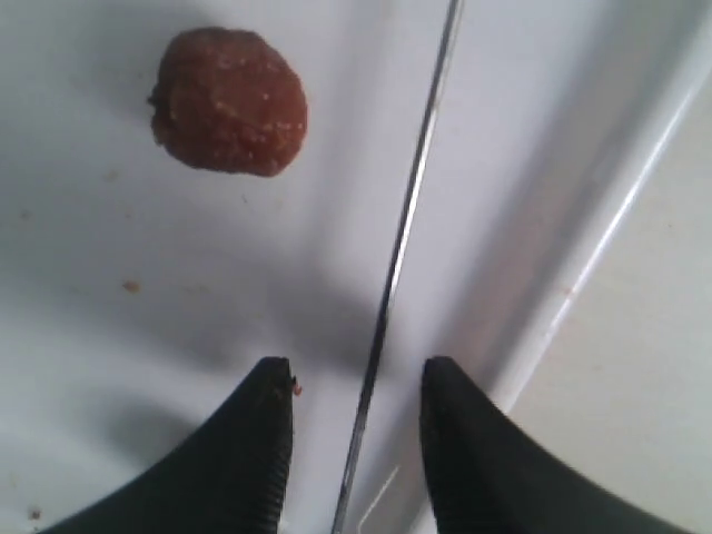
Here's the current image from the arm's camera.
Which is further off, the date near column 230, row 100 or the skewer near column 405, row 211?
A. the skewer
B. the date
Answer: A
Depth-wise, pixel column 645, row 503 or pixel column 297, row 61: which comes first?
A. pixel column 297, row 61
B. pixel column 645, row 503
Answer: A
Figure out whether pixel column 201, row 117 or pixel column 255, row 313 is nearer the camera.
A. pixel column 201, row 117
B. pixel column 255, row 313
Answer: A
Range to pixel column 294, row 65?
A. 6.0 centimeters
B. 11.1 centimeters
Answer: B
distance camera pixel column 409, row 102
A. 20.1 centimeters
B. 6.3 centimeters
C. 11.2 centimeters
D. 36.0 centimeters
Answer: C
